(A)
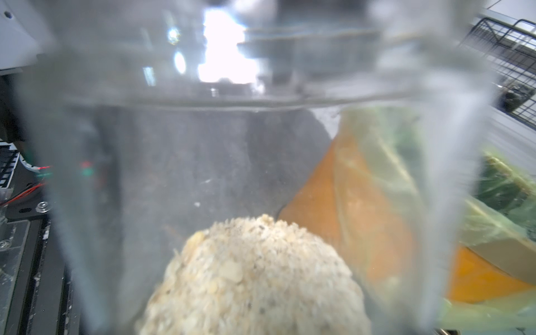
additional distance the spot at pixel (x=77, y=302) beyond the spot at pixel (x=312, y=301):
130 mm
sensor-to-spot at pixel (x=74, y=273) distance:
234 mm
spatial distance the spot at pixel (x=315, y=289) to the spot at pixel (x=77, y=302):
286 mm
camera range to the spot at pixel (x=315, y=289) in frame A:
93 mm
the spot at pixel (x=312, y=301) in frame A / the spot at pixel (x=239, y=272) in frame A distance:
37 mm
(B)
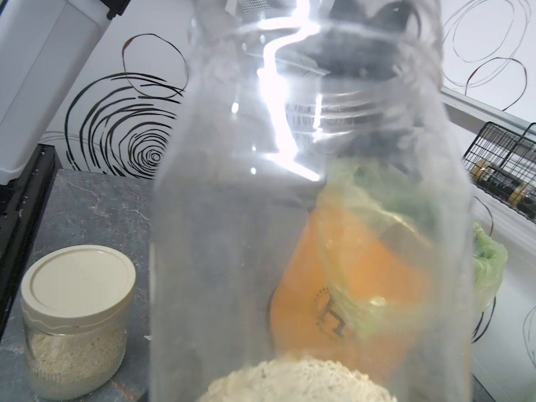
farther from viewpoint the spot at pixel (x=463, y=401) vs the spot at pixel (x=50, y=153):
the spot at pixel (x=50, y=153)
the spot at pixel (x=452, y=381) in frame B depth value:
247 mm
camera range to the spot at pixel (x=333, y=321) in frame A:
86 mm
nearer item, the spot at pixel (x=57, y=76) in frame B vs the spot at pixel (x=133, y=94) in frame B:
the spot at pixel (x=57, y=76) in frame B
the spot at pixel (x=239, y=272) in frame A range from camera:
82 mm
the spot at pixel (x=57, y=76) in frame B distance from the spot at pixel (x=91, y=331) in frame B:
205 mm
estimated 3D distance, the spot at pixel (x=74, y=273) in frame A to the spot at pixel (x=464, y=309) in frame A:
415 mm
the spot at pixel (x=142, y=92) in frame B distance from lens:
620 mm
